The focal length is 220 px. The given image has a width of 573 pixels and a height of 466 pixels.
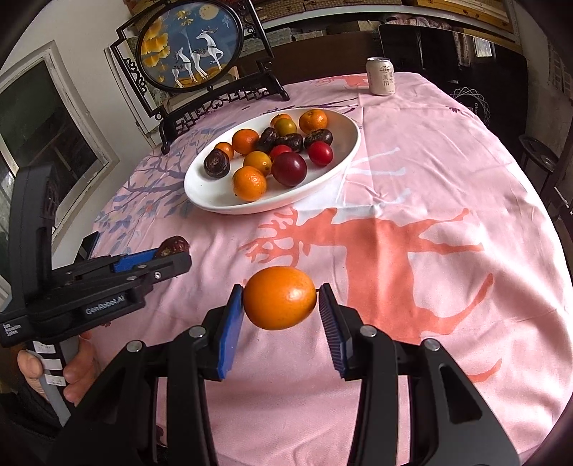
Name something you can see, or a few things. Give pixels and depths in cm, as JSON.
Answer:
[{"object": "orange", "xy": [280, 302], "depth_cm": 10.4}]

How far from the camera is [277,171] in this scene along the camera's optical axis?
236 millimetres

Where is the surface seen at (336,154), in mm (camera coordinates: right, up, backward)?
(68, 103, -265)

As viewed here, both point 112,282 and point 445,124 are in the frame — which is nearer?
point 112,282

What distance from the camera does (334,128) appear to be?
0.969 feet

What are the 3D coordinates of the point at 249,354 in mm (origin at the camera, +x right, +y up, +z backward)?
(-27, -94, -153)

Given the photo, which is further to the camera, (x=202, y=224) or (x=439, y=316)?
(x=202, y=224)

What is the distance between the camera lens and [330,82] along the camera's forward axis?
1.742 ft

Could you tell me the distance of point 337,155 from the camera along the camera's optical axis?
10.26 inches

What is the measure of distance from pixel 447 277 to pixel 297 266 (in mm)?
130

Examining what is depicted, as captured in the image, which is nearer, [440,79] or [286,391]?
[286,391]

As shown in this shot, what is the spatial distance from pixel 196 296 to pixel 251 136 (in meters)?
0.242

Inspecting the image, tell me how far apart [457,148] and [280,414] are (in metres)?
0.354

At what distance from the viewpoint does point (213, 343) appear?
7.3cm

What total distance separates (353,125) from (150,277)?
0.947 ft

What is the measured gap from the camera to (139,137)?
3.932 ft

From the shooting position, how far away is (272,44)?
3.003ft

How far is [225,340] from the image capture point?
0.074 m
